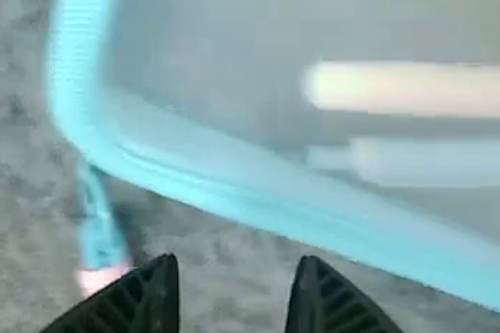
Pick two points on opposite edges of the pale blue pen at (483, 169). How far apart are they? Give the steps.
Physical size ≈ 1.3 cm
Opposite edges: (483, 139), (484, 187)
Apparent size = sqrt((484 - 483)^2 + (187 - 139)^2) = 48 px
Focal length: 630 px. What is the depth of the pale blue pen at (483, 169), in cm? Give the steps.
Depth = focal length * physical size / apparent size = 630 * 1.3 / 48 = 17.1 cm
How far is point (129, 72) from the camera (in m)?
0.154
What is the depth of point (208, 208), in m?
0.168
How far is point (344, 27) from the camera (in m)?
0.150
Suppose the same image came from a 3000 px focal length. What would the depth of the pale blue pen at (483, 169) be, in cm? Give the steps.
Depth = focal length * physical size / apparent size = 3000 * 1.3 / 48 = 81.2 cm
